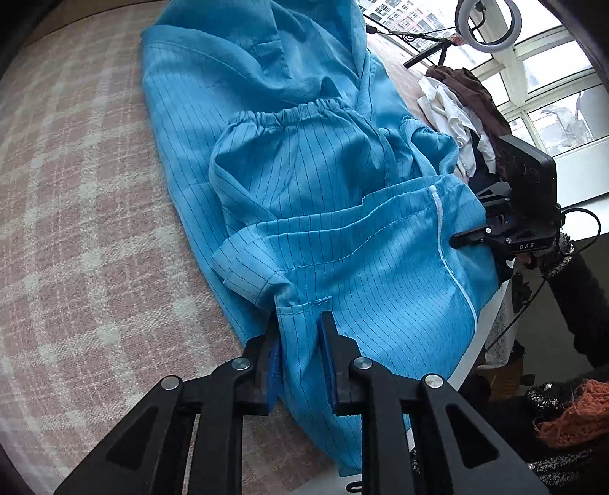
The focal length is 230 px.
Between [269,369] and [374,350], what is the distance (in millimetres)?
63

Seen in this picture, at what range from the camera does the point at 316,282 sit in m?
0.11

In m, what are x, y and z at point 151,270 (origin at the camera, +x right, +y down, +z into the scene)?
(-0.067, 0.006, 0.089)

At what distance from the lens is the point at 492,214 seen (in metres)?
0.17

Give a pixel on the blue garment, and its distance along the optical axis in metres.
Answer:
[323, 213], 0.115 metres

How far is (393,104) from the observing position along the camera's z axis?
18.8 centimetres

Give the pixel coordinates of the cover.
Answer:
[87, 228]

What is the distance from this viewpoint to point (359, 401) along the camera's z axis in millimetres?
62

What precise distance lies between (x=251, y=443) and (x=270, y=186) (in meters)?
0.14

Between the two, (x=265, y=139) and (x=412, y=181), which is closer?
(x=265, y=139)

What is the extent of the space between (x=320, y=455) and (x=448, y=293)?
14.3 cm

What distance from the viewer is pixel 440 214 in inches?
6.28

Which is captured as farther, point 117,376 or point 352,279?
point 352,279

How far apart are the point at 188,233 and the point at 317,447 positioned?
0.14 m

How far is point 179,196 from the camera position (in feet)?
0.32

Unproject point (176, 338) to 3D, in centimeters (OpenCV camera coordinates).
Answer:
(-5.6, 3.6, 8.9)

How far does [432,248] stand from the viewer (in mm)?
157

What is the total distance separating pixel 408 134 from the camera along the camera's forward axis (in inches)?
6.87

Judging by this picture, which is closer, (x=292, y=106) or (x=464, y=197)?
(x=292, y=106)
